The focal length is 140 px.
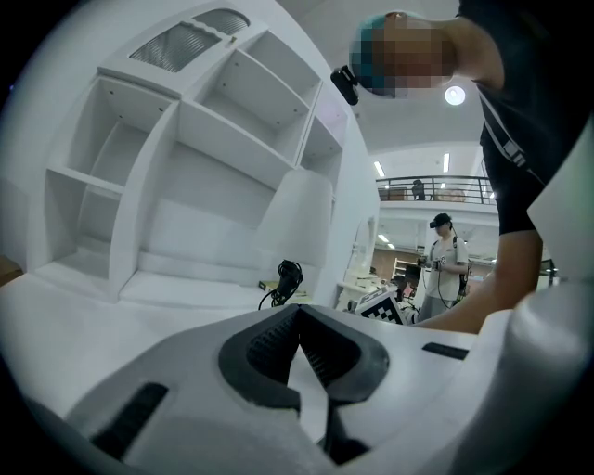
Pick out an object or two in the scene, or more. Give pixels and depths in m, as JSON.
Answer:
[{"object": "lamp", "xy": [294, 226], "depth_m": 0.216}]

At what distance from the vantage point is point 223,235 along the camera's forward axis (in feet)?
1.806

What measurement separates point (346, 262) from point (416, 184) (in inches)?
166.26

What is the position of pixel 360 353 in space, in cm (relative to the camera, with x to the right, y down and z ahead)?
(2.6, 4.9, 4.6)

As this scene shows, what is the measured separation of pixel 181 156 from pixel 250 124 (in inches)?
13.73

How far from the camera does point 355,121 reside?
1.304 m

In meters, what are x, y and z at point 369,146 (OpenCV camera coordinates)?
(2.563, -3.239, 4.176)

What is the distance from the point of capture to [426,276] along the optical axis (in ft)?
8.410

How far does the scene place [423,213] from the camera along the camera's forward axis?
2.871 meters

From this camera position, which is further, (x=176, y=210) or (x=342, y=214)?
(x=342, y=214)

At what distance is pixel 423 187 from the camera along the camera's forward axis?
3.234m

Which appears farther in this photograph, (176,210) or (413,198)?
(413,198)

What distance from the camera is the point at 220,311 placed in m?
0.342

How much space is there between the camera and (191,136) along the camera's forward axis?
0.340 m

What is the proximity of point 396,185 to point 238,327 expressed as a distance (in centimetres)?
502.2

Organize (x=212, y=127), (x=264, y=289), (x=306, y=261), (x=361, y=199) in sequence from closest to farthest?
(x=306, y=261) → (x=212, y=127) → (x=264, y=289) → (x=361, y=199)

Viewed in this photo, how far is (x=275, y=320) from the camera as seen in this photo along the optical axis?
0.080 meters

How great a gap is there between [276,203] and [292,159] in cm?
31.8
